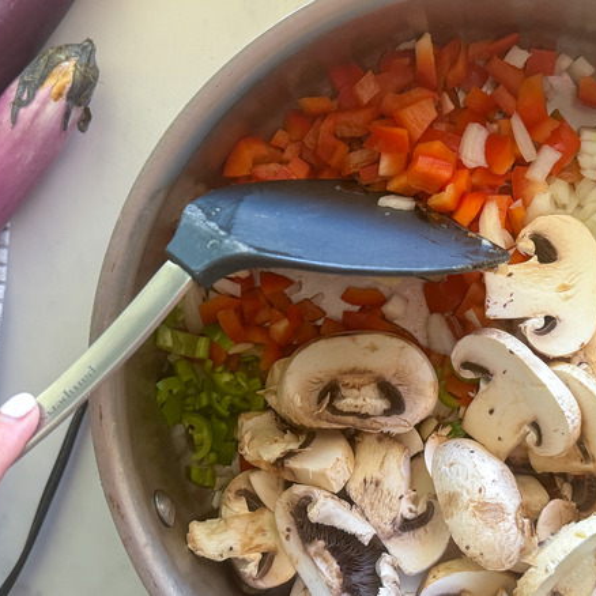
Which has the larger depth value, the blue spatula head or the spot at (154, 89)?
the spot at (154, 89)
please estimate depth for the sliced mushroom at (354, 384)
about 290 millimeters
Tell me the distance from the viewpoint to the spot at (546, 234).
about 296 millimeters
Find the real distance, not the image one, between the sliced mushroom at (354, 384) and the blue spatula head at (321, 234).
about 53 millimeters
Along the viewing direction, how far away is the spot at (576, 268)?
about 291 millimeters
Using depth, how far is the spot at (546, 234) from the spot at (154, 89)?
about 143 millimeters
the camera and the spot at (558, 83) more than 200 millimeters apart? Write 1 for yes and 0 for no.
1
